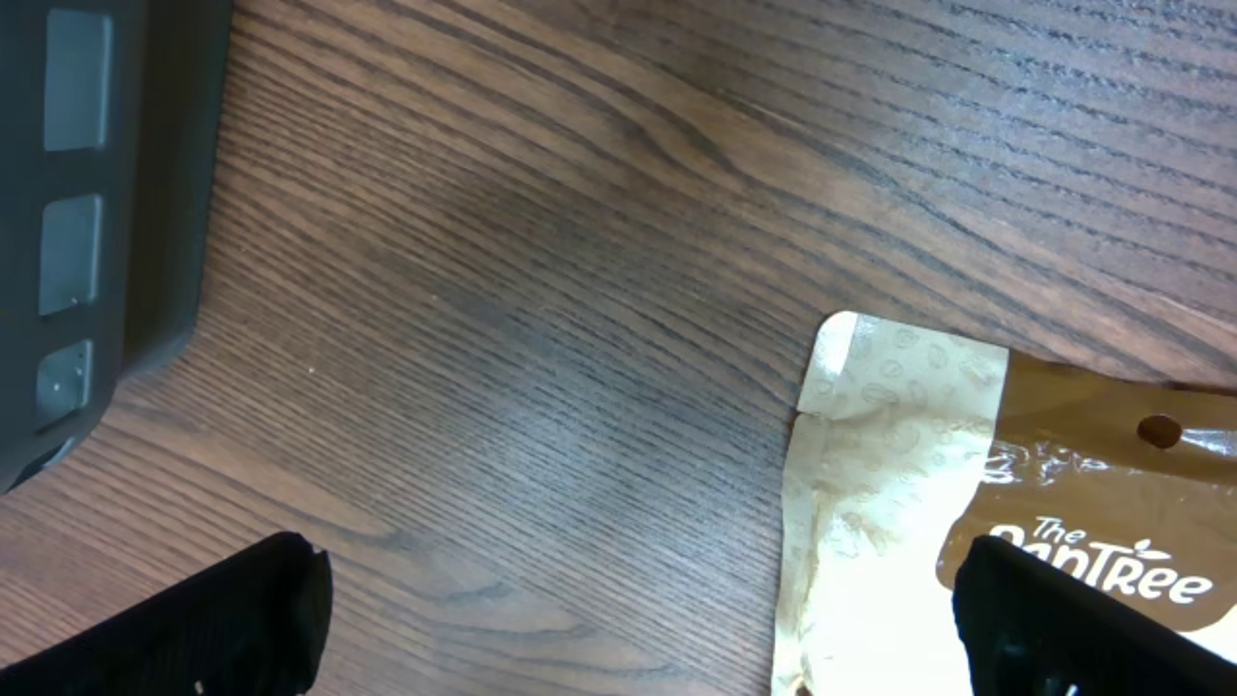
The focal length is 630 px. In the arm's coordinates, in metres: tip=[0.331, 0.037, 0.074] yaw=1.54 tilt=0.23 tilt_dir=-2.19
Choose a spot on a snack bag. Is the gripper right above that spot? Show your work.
Snack bag: pixel (963, 441)
Where the gripper would land: (676, 381)
Error right in the picture: about 0.073 m
Error up in the picture: about -0.008 m
Picture right, in the arm's axes = (cos(yaw), sin(yaw)) = (cos(1.54), sin(1.54)) = (0.031, 1.000)
Picture up, in the arm's axes = (-sin(yaw), cos(yaw)) = (-1.000, 0.031)
Move = error right * picture right + error up * picture up = 0.073 * (0.031, 1.000) + (-0.008) * (-1.000, 0.031) = (0.010, 0.073) m
Goal = tip + move = (0.331, 0.037) + (0.010, 0.073) = (0.341, 0.110) m
Length of the move = sqrt(0.010^2 + 0.073^2) = 0.074 m
Lined up (within 0.02 m)? 0.074 >= 0.02, so no
